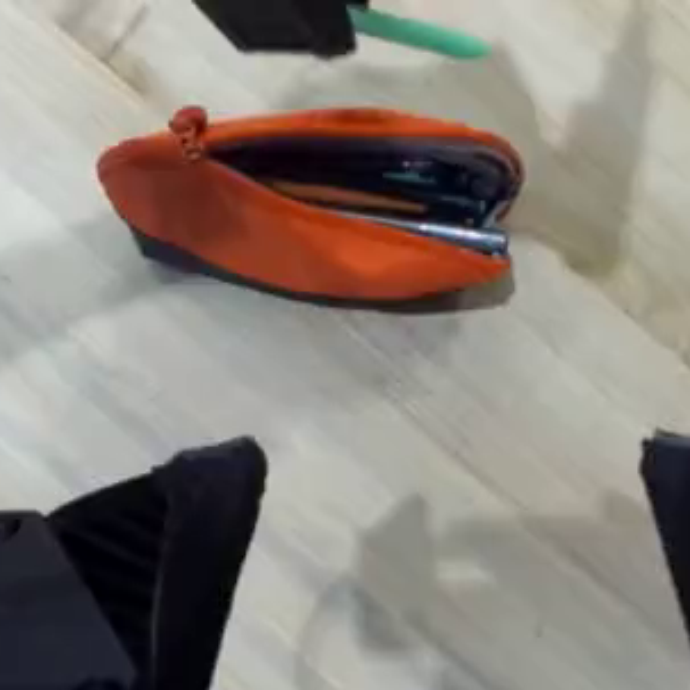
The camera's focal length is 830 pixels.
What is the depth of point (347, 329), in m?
0.506
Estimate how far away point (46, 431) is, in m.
0.496
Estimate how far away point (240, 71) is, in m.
0.521
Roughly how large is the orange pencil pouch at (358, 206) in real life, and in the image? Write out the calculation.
True span ≈ 22.0 cm
Edge pixels: (112, 204), (506, 208)
Apparent span = √((506 − 112)² + (208 − 204)²) = 394 px
